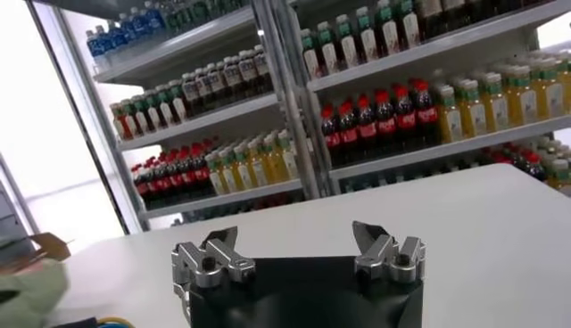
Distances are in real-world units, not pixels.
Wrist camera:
range the spot at (378, 171) to the spot at (212, 54): 1.01 metres
closest to lens, the spot at (124, 248) or the spot at (212, 54): The spot at (124, 248)
distance the spot at (124, 248) to the spot at (506, 260): 0.86 metres
lens-to-spot at (216, 76) distance: 1.25 metres
farther one between the spot at (445, 136) and the spot at (506, 260): The spot at (445, 136)
